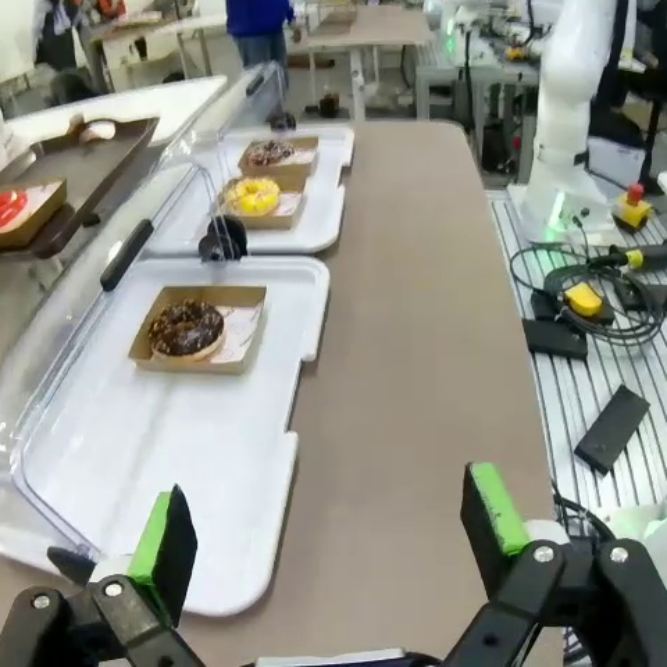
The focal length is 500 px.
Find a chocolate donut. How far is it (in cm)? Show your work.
Position in the image: (185, 328)
Edges: (149, 339), (221, 315)
Span in pixels = √((221 − 149)² + (339 − 315)²) = 76 px
Actual span ≈ 9.0 cm
Distance from the camera = focal length × actual span ÷ span in pixels = 500 × 9.0 ÷ 76 = 59.2 cm
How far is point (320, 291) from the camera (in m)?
0.614
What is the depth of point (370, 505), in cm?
43.4
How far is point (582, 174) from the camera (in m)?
0.846
